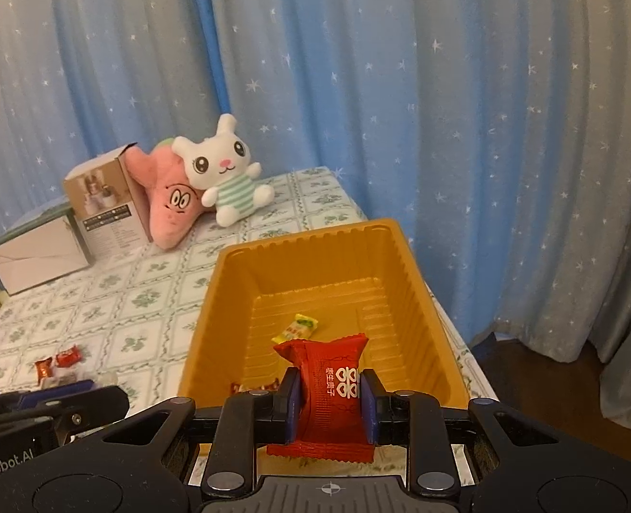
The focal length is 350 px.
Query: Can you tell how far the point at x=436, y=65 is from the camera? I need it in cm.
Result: 67.5 centimetres
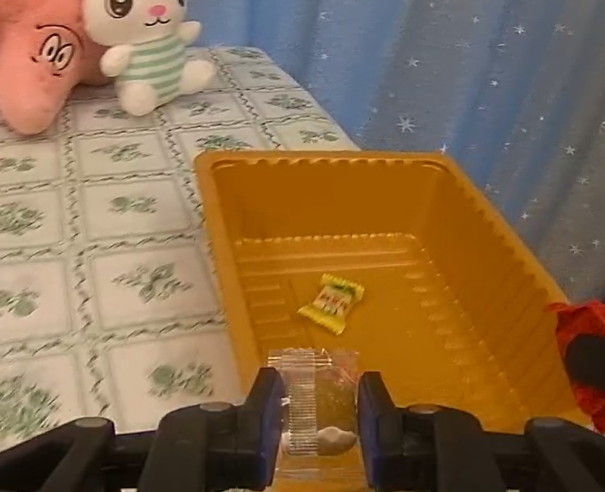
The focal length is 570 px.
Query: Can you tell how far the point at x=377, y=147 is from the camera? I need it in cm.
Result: 98.3 centimetres
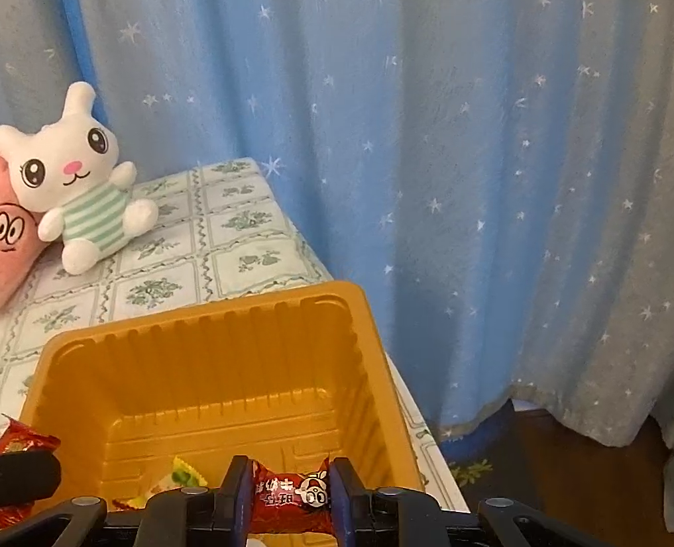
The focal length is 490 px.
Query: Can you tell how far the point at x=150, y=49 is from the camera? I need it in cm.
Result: 56.8 centimetres
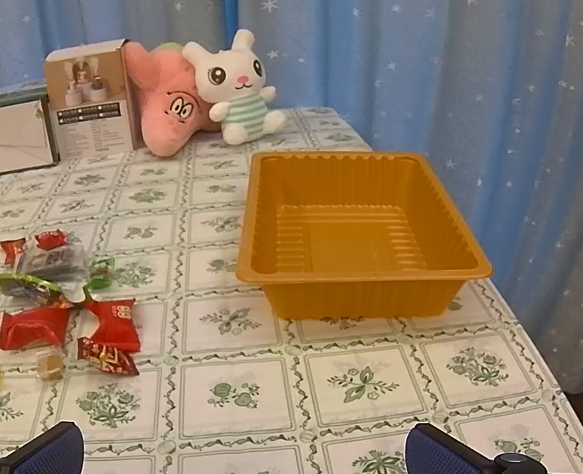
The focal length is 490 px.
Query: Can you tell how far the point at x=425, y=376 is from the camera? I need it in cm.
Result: 37.8 centimetres
